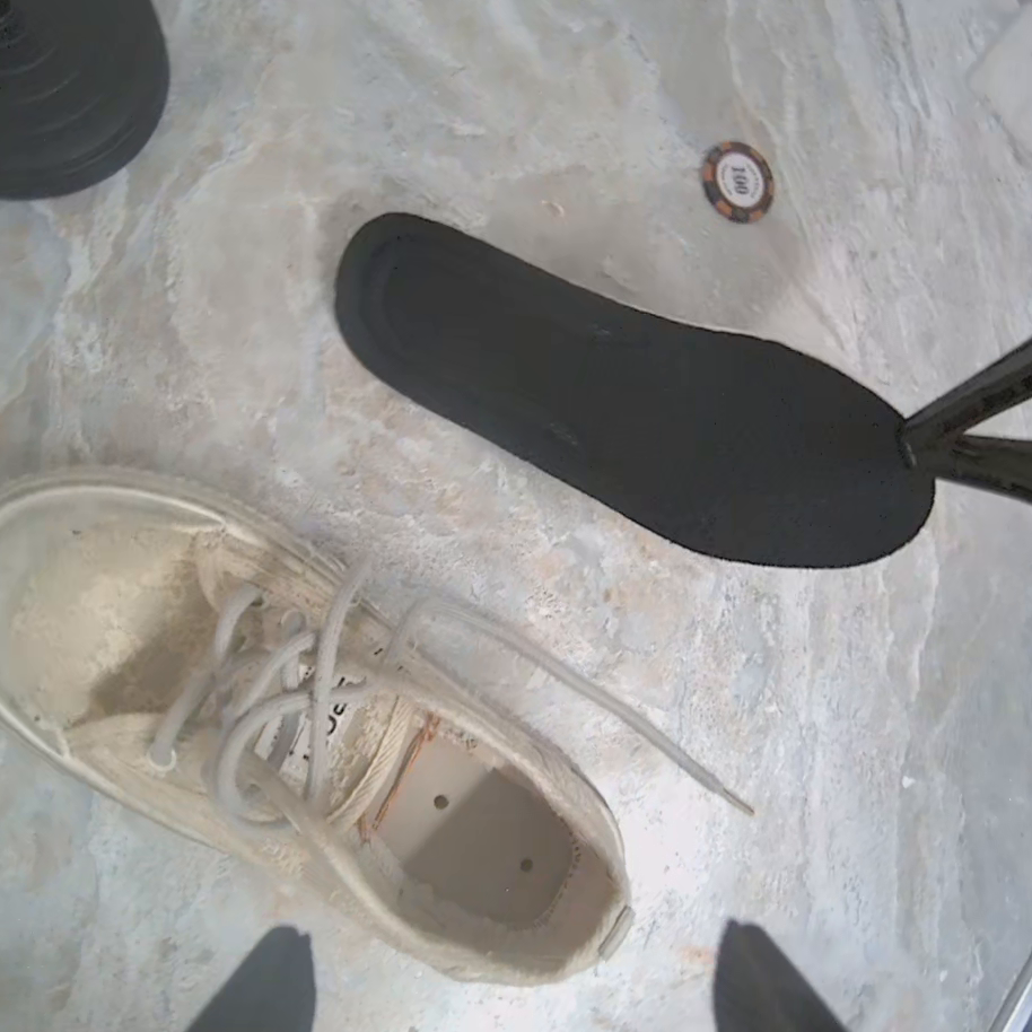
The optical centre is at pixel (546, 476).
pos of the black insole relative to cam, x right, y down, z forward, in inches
1.7, -1.7, 12.6
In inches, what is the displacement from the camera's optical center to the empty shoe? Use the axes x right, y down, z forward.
-2.4, 1.8, 8.0
